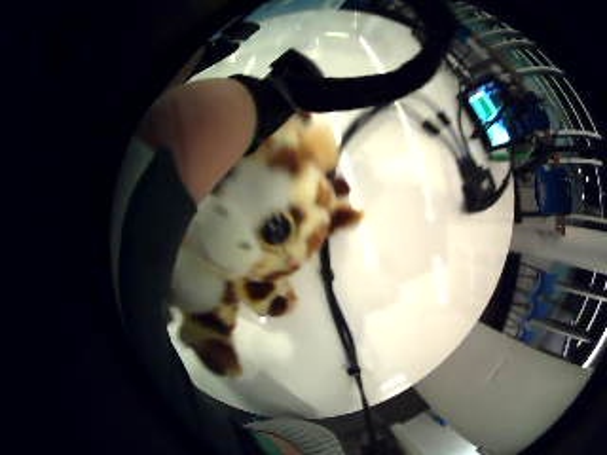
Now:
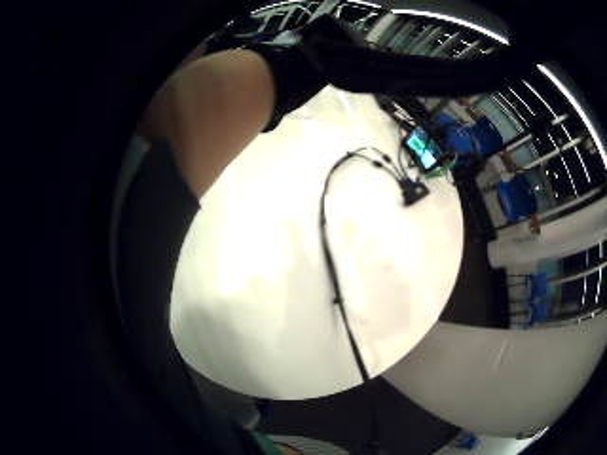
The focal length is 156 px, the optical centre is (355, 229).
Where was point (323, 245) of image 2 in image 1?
[323, 298]
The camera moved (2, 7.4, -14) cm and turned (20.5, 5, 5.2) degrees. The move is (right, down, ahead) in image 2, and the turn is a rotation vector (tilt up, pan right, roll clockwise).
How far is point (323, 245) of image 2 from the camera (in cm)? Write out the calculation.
Same point in image 1: (323, 298)
Lens distortion: small
Without the rotation = (323, 298) rotated by (-20.5, -5, -5.2) degrees = (308, 389)
Parallax in y = 389 - 245 = 144 px
Pixels from centre = 389 - 229 = 160 px
Depth = (focal length * move down - pixels from centre * move ahead) / parallax = (156 * 7.4 - 160 * (-14)) / 144 = (1154.4 - (-2240)) / 144 = 3394.4 / 144 = 23.6 cm
